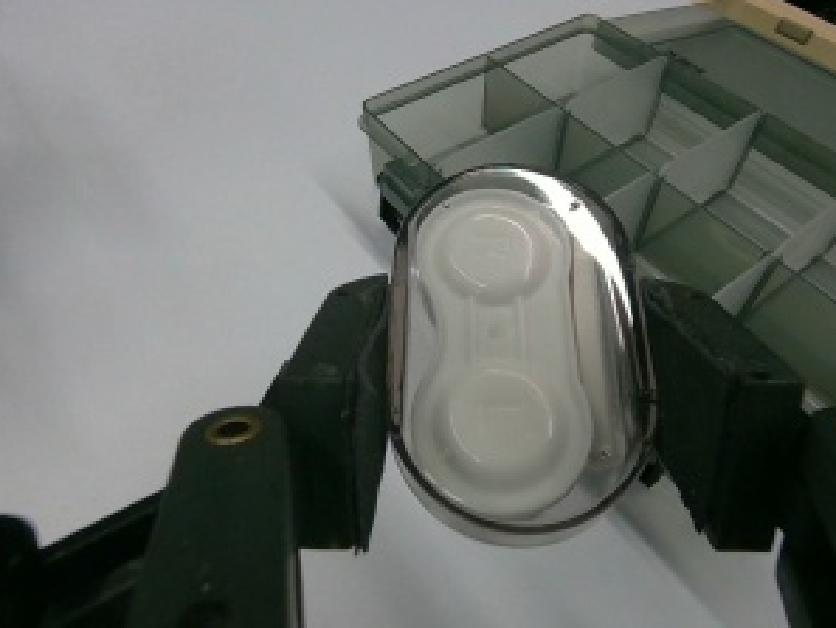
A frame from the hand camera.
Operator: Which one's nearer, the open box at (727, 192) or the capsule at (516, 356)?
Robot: The capsule is in front.
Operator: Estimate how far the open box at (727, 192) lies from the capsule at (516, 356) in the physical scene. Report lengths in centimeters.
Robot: roughly 22.5 centimeters
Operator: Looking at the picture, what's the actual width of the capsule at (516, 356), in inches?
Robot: The capsule at (516, 356): about 1.4 inches.
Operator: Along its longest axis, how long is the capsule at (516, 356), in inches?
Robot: close to 2.0 inches
